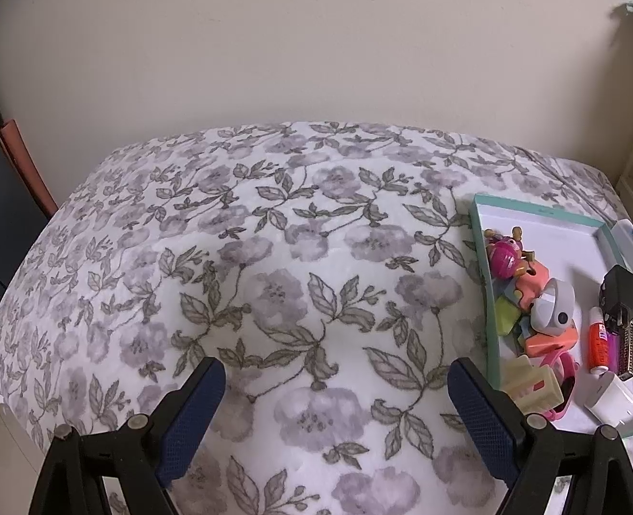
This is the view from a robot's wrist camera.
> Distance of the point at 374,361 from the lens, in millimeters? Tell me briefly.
Along the camera's viewing axis, the point at 374,361 is 241 mm out.
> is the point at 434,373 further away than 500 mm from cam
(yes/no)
no
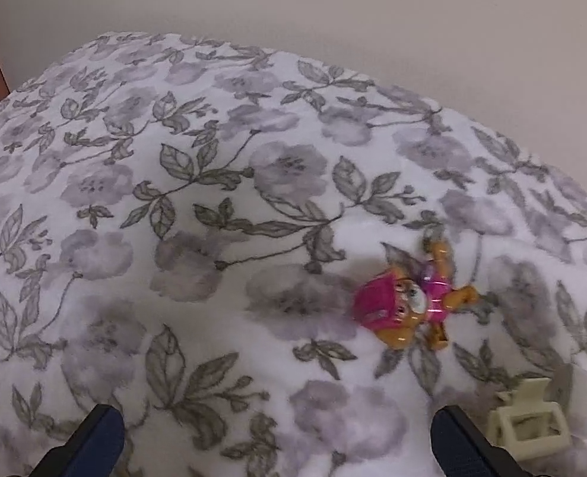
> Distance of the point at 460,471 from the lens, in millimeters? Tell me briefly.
Along the camera's viewing axis, the point at 460,471 is 82 mm out.
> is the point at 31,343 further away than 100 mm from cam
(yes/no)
yes
